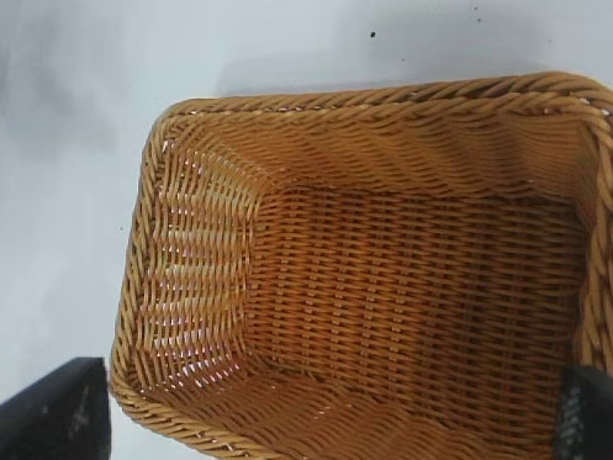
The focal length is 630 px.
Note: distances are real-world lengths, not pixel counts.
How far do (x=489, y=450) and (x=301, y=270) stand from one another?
15.6 centimetres

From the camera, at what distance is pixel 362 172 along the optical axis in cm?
34.3

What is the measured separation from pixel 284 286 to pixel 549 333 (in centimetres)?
16.9

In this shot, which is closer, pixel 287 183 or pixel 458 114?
pixel 458 114

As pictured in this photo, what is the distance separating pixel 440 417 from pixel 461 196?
116mm

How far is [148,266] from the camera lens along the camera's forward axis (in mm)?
369

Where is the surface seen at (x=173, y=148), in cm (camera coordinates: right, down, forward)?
(-7.8, -4.8, 37.4)

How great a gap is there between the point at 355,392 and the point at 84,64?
420 millimetres

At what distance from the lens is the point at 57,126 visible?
62.1 centimetres

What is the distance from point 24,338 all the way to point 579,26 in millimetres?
543

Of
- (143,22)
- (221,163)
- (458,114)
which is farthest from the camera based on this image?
(143,22)

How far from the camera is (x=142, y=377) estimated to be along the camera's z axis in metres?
0.36

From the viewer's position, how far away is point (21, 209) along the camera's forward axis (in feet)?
2.12

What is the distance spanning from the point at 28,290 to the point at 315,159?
1.295 feet

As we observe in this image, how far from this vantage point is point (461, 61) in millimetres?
349

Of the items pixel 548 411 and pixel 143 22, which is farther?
pixel 143 22

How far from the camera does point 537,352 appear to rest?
0.973 feet

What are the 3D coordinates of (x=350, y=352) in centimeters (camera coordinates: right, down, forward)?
(2.6, 7.1, 36.4)

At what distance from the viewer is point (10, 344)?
626mm

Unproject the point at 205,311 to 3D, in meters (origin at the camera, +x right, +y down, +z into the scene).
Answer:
(-0.063, 0.051, 0.396)

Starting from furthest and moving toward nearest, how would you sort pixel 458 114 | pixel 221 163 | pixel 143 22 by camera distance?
pixel 143 22, pixel 221 163, pixel 458 114

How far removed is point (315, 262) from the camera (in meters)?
0.39

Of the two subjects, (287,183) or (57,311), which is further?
(57,311)
